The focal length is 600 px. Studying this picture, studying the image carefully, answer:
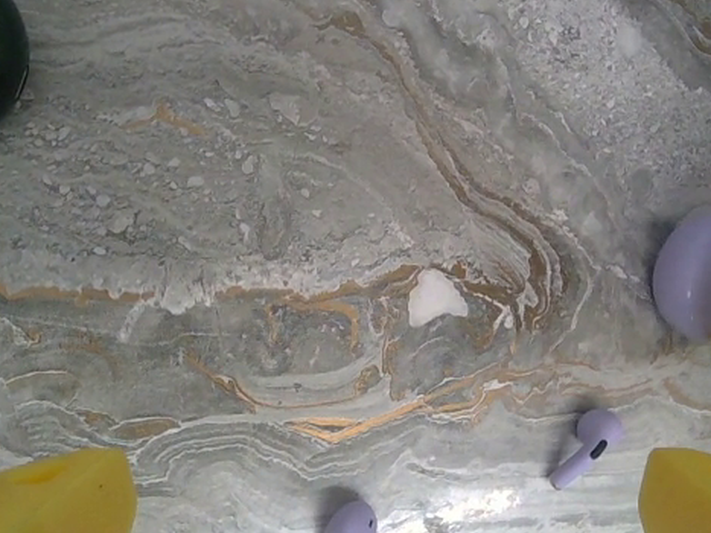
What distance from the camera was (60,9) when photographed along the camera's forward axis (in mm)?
158

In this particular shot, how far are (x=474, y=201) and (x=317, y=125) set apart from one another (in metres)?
0.058

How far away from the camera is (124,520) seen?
0.094 meters

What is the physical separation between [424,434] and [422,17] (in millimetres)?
136

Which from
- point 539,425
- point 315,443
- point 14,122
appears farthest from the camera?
point 539,425

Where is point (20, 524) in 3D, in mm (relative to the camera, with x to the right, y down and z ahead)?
(-38, 30, 70)

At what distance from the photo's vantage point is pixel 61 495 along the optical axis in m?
0.077

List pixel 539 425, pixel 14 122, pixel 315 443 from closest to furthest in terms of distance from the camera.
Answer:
pixel 14 122
pixel 315 443
pixel 539 425

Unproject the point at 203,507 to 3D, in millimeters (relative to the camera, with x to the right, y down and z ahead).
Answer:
(-43, 68, 170)

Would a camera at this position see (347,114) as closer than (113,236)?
No

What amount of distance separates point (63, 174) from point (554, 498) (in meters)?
0.189

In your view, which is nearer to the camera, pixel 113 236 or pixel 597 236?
pixel 113 236

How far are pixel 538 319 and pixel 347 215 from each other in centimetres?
7.8

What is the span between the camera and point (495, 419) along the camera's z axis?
0.662 feet

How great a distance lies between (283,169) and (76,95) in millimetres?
58

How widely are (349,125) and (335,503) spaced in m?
0.116

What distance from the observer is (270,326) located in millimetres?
177

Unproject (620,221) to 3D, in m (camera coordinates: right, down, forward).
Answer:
(0.099, -0.017, 0.220)

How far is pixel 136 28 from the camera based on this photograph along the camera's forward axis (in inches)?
6.45

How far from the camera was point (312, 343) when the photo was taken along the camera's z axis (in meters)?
0.181

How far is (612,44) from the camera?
219 millimetres

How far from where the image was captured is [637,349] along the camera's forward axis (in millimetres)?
223
